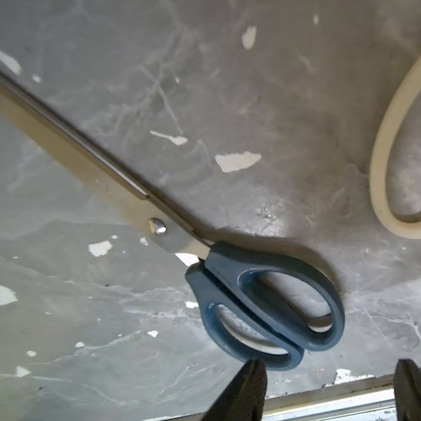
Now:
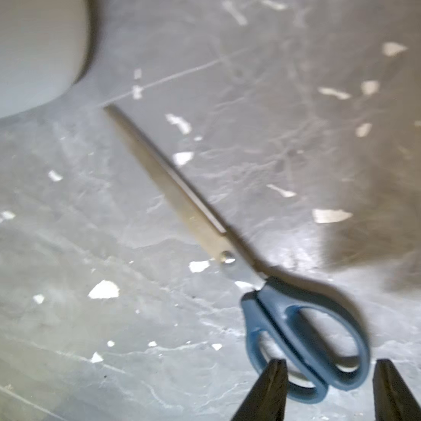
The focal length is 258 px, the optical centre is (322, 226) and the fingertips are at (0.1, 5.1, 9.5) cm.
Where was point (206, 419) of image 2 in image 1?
[167, 407]
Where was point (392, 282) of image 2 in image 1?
[325, 229]
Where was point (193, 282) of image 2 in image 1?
[100, 268]
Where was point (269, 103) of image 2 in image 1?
[116, 13]
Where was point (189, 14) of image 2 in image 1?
out of view
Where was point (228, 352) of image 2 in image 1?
[168, 337]
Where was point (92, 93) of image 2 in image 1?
out of view
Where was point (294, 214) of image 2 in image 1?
[193, 165]
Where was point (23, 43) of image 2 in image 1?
out of view
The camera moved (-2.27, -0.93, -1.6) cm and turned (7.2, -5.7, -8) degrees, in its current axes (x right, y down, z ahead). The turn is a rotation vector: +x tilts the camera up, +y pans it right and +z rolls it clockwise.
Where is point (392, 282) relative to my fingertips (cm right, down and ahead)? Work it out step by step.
In image 1: (325, 229)
Lens distortion: small
With the camera's turn undone = (325, 229) rotated by (-7.2, 5.7, 8) degrees = (348, 264)
Disparity in x = 348 − 392 = -44 px
Pixels from centre = 348 − 322 = 26 px
Depth = (focal length × move right − pixels from centre × move ahead) ÷ disparity = (258 × (-2.27) − 26 × (-1.6)) ÷ (-44) = (-585.66 − (-41.6)) ÷ (-44) = -544.06 ÷ (-44) = 12.4 cm
Right of the camera ≈ 3.4 cm
Down from the camera ≈ 2.5 cm
Offset = (right, down, depth) − fingertips = (3.4, 2.5, 12.4) − (0.1, 5.1, 9.5) = (3.3, -2.6, 2.9) cm
Between the fingers? no
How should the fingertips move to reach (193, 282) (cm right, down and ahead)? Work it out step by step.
In image 1: (100, 268)
Lens distortion: small
With the camera's turn undone = (100, 268) rotated by (-7.2, 5.7, 8) degrees = (132, 269)
Disparity in x = 132 − 193 = -61 px
Pixels from centre = 132 − 322 = -190 px
Depth = (focal length × move right − pixels from centre × move ahead) ÷ disparity = (258 × (-2.27) − (-190) × (-1.6)) ÷ (-61) = (-585.66 − 304) ÷ (-61) = -889.66 ÷ (-61) = 14.6 cm
Right of the camera ≈ -7.4 cm
Down from the camera ≈ 3.0 cm
Offset = (right, down, depth) − fingertips = (-7.4, 3.0, 14.6) − (0.1, 5.1, 9.5) = (-7.5, -2.1, 5.1) cm
Between the fingers? no
